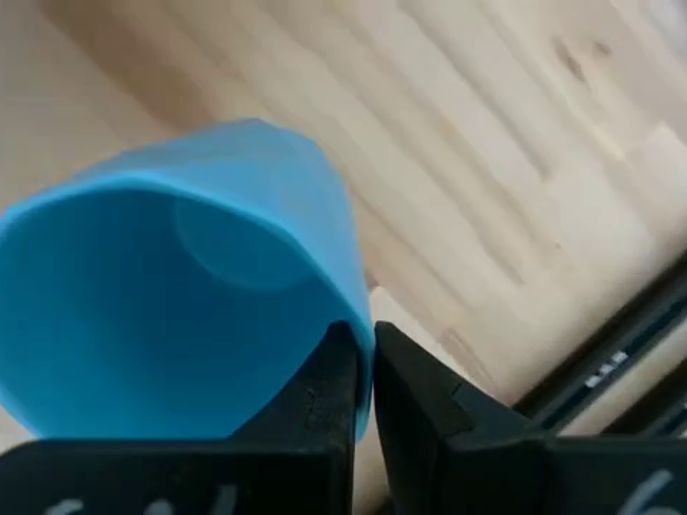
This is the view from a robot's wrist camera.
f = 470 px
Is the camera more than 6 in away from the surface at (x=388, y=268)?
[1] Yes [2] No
[1]

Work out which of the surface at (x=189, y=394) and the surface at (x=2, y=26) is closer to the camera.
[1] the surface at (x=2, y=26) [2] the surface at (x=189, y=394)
[2]

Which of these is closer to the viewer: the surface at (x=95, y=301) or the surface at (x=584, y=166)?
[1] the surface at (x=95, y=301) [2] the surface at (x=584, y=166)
[1]

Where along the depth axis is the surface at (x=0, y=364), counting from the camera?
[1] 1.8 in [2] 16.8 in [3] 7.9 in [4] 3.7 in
[4]

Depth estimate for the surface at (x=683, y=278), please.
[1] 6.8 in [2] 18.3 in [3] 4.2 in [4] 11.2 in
[4]

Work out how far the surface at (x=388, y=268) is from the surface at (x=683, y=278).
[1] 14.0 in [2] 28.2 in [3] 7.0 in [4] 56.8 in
[3]

